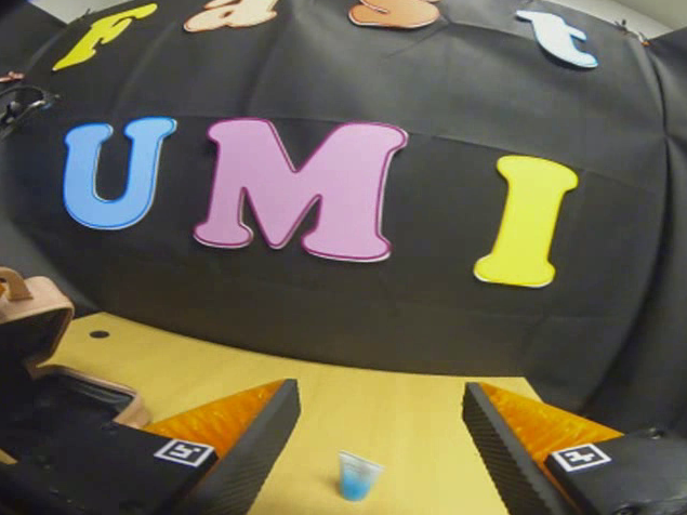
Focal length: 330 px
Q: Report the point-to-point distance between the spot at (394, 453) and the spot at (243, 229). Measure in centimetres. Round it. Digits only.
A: 52
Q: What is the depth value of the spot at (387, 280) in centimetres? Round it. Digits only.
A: 60
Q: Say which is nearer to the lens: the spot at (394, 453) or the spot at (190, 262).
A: spot at (394, 453)
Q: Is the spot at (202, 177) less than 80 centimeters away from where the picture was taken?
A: yes
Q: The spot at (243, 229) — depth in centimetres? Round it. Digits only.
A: 61
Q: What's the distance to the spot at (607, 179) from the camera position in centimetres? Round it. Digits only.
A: 50
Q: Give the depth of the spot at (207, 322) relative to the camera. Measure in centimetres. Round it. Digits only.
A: 68
